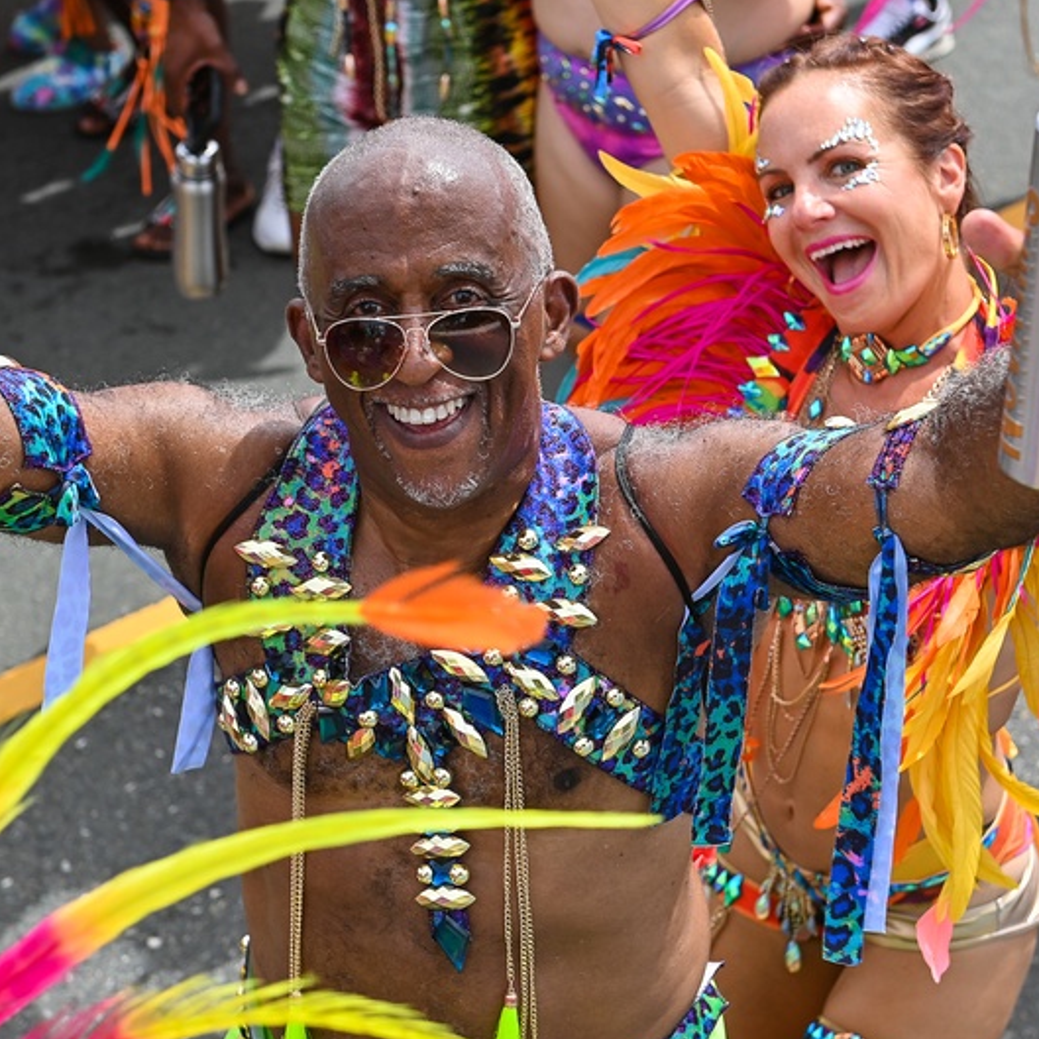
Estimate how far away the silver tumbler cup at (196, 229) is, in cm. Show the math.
Endpoints: (187, 145), (194, 299)
Real span: about 31.8 cm
Span in pixels = sqrt((194 - 187)^2 + (299 - 145)^2) = 154 px
Focal length: about 2320 px
Depth = focal length * real span / span in pixels = 2320 * 31.8 / 154 = 479.1 cm
